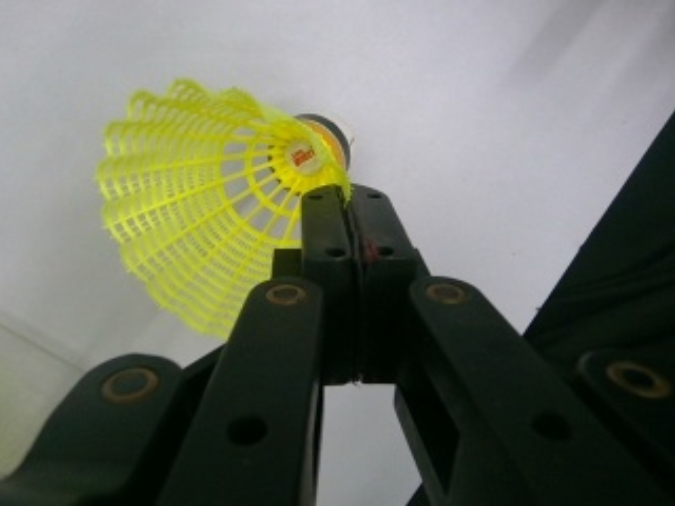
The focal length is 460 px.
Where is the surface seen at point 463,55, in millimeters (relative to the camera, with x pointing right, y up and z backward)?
(54, 84, -197)

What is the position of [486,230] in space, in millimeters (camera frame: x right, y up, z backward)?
(67, 10, -210)

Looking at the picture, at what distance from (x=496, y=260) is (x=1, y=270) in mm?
200

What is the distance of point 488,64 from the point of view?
0.661ft

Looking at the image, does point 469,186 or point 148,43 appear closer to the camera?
point 148,43

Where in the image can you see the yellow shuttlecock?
(201,226)

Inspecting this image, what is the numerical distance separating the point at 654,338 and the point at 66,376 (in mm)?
344

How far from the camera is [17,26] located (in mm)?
147

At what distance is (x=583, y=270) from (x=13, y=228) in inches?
12.56

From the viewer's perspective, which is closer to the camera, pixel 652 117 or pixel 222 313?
pixel 222 313

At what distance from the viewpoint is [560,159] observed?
0.714ft

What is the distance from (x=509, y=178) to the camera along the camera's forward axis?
210 millimetres

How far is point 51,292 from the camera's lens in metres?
0.158

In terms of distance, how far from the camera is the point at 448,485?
72 mm

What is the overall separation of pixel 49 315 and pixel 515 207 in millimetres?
198

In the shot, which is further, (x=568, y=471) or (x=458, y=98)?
(x=458, y=98)

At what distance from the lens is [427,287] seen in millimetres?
83

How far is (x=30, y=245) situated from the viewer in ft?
0.507
